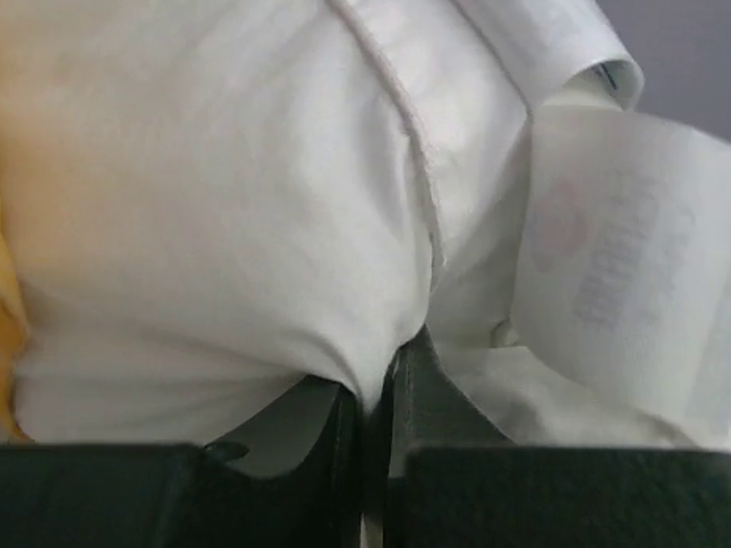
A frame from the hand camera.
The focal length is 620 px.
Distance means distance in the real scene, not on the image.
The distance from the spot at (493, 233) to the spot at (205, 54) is 7.5 cm.
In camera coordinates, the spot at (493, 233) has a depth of 14.7 cm.
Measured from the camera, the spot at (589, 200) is 13.9 cm away.
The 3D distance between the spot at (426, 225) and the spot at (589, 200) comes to 4.0 cm.
